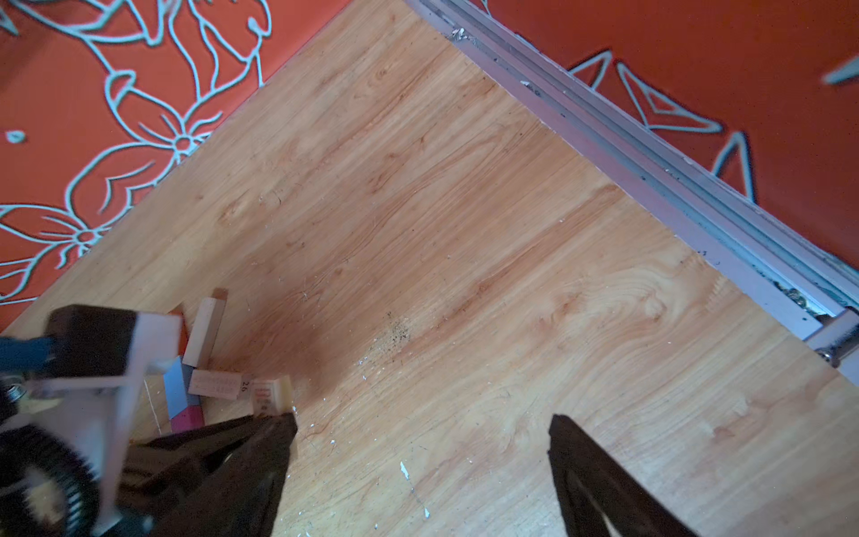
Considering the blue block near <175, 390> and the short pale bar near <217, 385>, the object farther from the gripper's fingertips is the blue block.
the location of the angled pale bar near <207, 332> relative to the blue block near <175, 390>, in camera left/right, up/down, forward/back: 1.1 inches right, 2.4 inches up and 0.5 inches forward
